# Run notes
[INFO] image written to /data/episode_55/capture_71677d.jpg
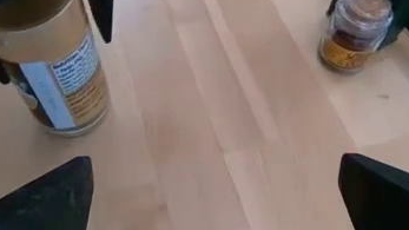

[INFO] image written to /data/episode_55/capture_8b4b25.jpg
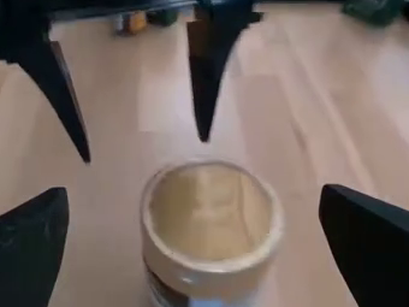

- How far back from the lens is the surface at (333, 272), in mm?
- 270 millimetres
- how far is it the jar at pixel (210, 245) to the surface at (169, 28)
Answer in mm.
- 377 millimetres
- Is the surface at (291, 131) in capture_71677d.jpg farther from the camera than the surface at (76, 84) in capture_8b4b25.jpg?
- no
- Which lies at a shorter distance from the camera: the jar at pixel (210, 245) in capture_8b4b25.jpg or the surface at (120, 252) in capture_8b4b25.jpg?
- the jar at pixel (210, 245) in capture_8b4b25.jpg
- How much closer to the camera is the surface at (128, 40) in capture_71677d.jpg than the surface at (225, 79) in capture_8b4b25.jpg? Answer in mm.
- 82 millimetres
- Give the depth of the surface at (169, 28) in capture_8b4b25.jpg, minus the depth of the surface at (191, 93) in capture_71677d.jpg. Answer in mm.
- 177 millimetres
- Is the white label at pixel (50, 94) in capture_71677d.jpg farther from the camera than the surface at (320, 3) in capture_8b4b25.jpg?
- no
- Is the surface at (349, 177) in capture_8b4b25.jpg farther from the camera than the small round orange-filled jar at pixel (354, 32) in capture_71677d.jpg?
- yes
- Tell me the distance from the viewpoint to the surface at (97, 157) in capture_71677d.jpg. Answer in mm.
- 266 millimetres
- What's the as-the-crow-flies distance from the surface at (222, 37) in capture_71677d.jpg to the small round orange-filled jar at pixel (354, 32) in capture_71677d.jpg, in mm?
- 105 millimetres
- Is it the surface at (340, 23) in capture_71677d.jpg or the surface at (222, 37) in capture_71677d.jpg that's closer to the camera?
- the surface at (340, 23) in capture_71677d.jpg
